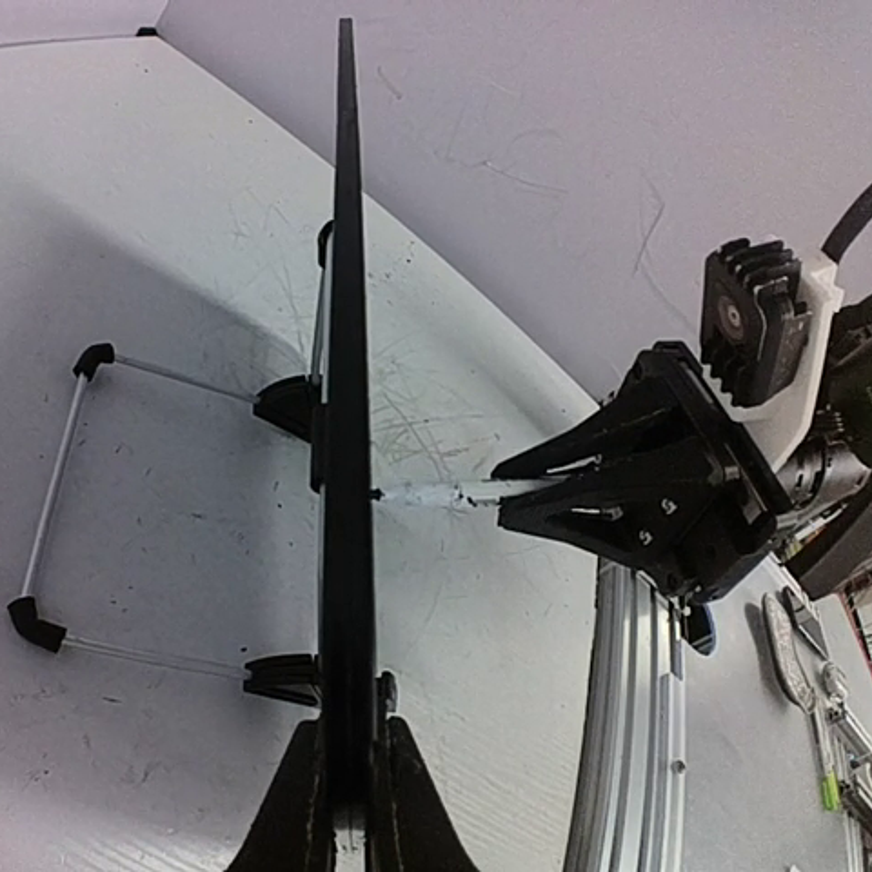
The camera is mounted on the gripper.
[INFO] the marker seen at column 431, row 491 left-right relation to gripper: Right.
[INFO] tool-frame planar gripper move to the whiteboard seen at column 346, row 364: Left: 0.2 centimetres, up: 5.6 centimetres.
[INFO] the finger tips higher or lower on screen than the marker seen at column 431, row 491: Lower.
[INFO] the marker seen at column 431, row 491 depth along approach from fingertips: 11.7 centimetres.
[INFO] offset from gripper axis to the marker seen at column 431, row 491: Right: 2.5 centimetres, down: 2.3 centimetres.
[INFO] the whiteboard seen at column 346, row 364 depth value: 9.1 centimetres.
